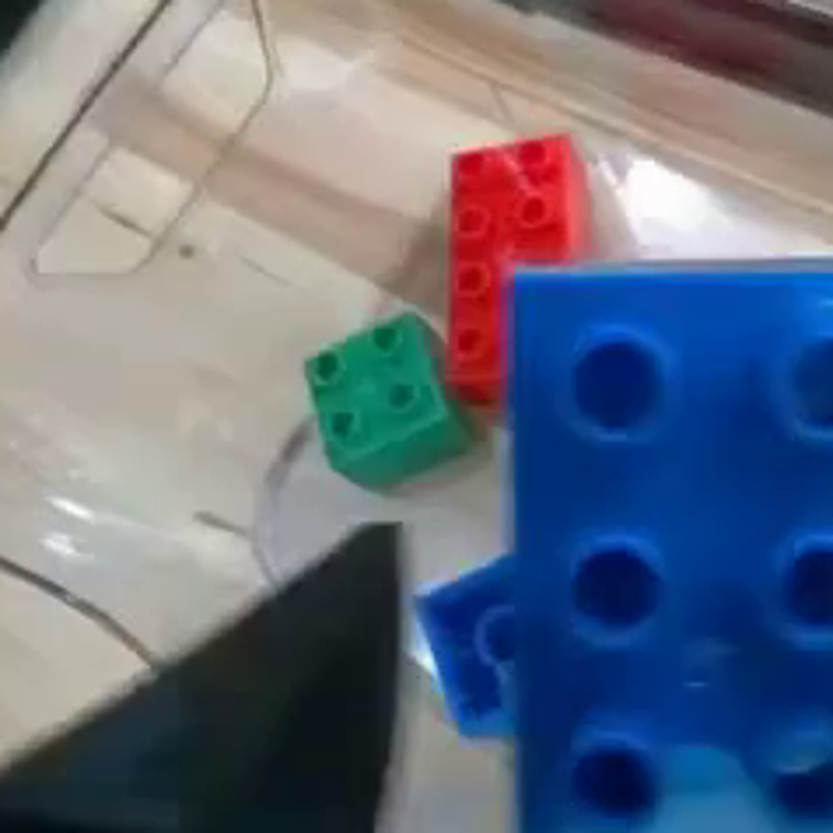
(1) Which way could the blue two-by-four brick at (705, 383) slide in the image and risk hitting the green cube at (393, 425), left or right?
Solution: left
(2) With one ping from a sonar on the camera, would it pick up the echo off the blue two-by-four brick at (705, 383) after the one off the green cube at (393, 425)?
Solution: no
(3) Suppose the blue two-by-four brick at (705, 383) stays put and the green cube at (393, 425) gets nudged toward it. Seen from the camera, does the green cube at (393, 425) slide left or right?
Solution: right
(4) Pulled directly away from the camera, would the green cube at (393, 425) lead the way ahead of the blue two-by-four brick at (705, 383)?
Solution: yes
